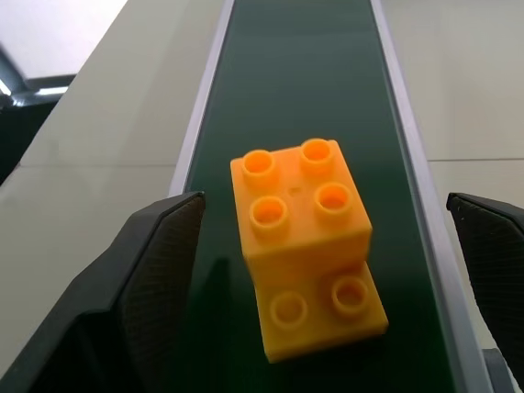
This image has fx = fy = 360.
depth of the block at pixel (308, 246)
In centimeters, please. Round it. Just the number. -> 8
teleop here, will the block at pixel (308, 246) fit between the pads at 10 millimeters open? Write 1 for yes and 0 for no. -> 0
